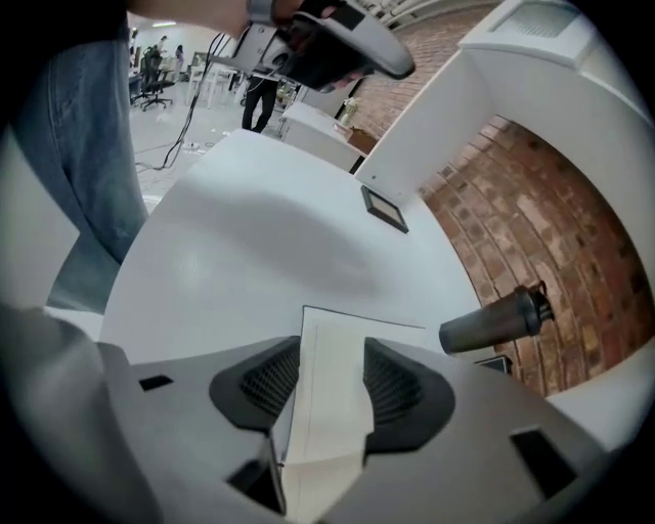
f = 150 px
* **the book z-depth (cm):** 16
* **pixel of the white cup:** Not in view
